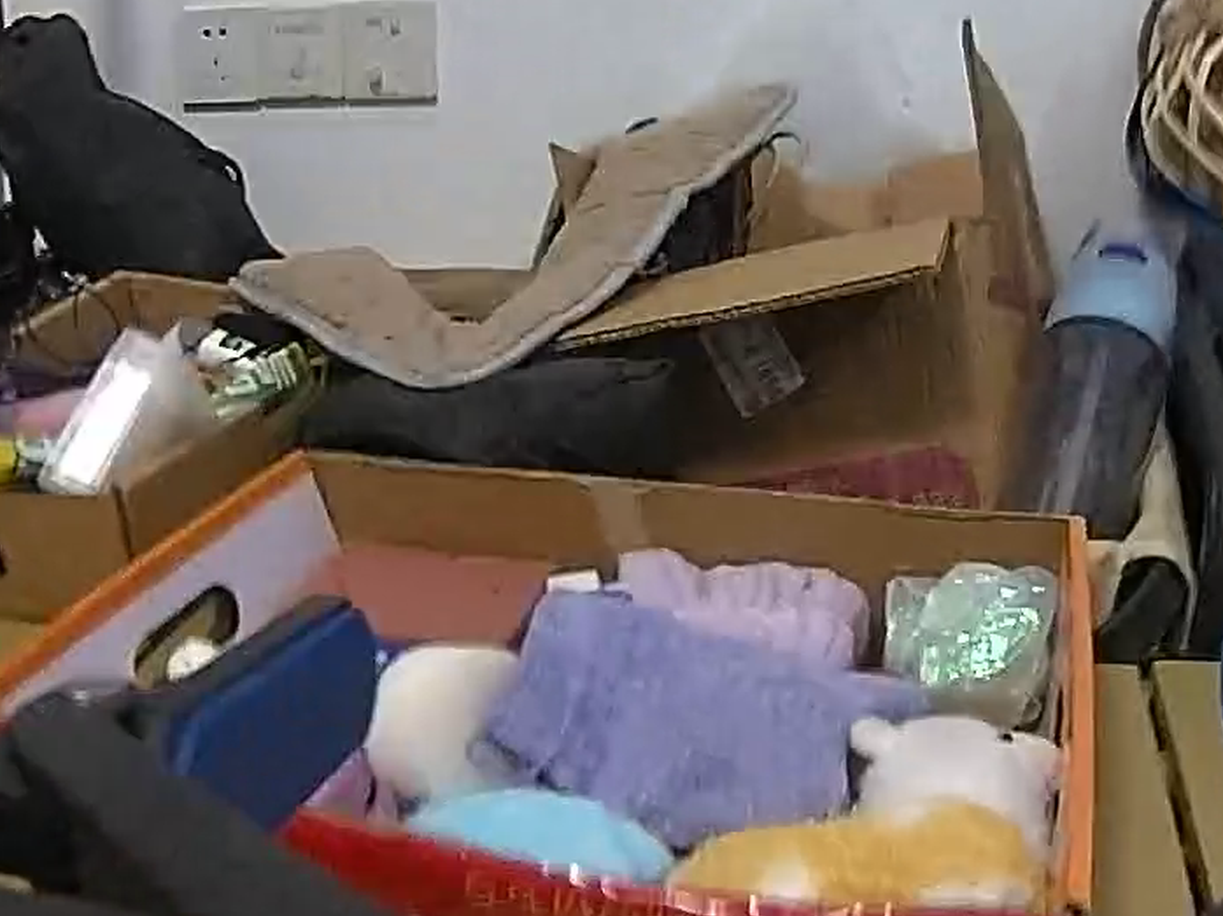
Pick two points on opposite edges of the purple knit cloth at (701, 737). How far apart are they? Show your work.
Real size ≈ 10.7 cm
Endpoints: (516, 680), (848, 783)
Apparent size = √((848 - 516)² + (783 - 680)²) = 348 px
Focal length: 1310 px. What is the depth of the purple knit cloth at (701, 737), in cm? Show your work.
Distance from the camera = focal length · real size / apparent size = 1310 · 10.7 / 348 = 40.3 cm
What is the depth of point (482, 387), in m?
0.586
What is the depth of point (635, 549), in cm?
51.4
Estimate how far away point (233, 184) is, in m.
0.946
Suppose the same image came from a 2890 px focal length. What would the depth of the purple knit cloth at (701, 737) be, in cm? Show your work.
Distance from the camera = focal length · real size / apparent size = 2890 · 10.7 / 348 = 88.9 cm
